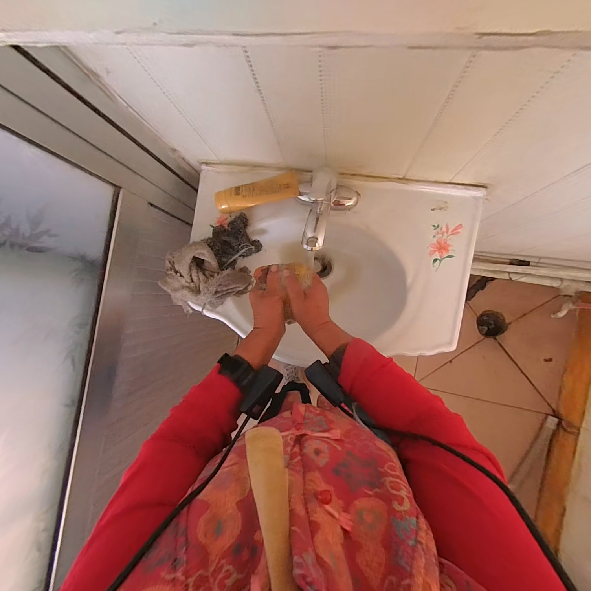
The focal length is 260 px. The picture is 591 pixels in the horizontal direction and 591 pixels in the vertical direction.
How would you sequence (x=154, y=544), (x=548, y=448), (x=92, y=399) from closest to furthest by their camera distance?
(x=154, y=544) < (x=92, y=399) < (x=548, y=448)

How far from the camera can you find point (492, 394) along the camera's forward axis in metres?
1.18

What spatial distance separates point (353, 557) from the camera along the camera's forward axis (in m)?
0.19

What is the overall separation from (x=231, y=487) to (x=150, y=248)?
0.51 m

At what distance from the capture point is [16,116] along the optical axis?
1.021 ft

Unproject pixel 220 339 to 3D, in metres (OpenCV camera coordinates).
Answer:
(-0.269, 0.157, 0.912)

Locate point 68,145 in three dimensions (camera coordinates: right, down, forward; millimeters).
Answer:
(-332, -219, 373)

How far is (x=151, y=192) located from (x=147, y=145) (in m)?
0.09

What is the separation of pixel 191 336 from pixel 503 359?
4.348 feet

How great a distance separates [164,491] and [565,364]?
160.5cm

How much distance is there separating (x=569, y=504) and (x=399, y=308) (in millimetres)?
1280

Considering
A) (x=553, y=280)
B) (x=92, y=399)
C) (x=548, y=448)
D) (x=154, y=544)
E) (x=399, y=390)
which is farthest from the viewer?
(x=548, y=448)

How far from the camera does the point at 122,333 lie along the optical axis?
53.2cm

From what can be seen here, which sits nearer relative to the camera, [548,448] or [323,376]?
[323,376]

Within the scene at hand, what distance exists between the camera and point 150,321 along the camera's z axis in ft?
2.00

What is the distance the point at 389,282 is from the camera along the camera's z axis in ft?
1.83

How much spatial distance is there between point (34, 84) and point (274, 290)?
0.40 meters

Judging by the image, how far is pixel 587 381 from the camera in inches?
41.14

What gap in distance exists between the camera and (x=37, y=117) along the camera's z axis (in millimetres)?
330

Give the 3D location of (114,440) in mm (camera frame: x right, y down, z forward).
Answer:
(-399, 319, 562)

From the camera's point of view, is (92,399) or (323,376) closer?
(323,376)

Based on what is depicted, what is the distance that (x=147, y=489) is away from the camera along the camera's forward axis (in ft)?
0.86

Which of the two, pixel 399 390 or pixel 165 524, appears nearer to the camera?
pixel 165 524
